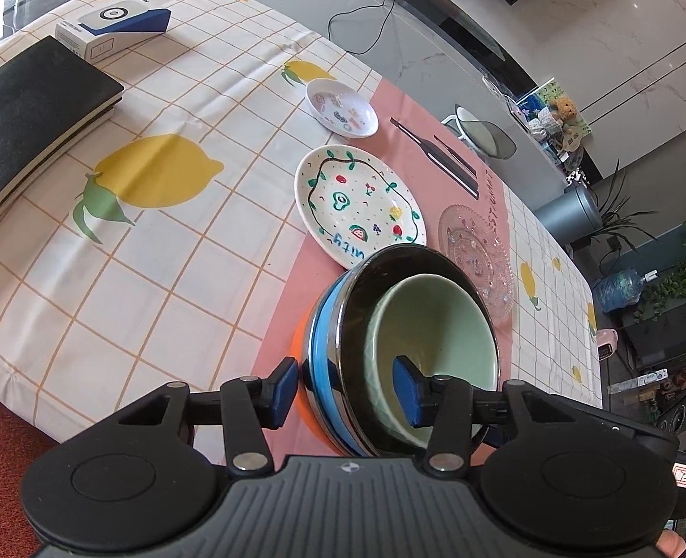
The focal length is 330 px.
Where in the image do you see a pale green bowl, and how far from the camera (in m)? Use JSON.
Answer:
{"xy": [432, 330], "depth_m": 0.188}

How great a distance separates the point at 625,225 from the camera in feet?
4.778

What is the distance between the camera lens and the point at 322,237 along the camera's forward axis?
0.849ft

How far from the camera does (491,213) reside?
1.540 feet

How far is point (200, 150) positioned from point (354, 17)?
129.0 centimetres

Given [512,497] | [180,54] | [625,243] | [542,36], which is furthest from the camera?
[625,243]

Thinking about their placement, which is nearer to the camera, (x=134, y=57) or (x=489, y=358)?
(x=489, y=358)

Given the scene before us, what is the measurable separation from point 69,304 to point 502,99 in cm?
170.2

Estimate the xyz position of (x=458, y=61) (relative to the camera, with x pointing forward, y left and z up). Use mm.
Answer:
(1166, -497, 947)

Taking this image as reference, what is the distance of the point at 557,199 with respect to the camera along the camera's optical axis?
1.425 m

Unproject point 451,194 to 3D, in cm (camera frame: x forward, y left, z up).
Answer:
(42.1, -14.5, 11.4)

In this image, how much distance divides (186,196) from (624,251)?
274.7cm

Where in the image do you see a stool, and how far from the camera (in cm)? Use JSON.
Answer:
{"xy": [482, 134], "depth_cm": 112.9}

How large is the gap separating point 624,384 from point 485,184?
2.930m

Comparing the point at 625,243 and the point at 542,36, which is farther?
the point at 625,243

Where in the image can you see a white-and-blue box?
(110, 23)

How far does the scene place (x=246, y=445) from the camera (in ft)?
0.212

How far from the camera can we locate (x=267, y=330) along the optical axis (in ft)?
0.726

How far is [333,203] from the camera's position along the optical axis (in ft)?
0.949

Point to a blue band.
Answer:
(321,339)

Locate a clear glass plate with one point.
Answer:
(477, 254)

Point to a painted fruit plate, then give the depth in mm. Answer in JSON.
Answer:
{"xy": [358, 205], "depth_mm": 305}

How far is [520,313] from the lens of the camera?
1.376ft
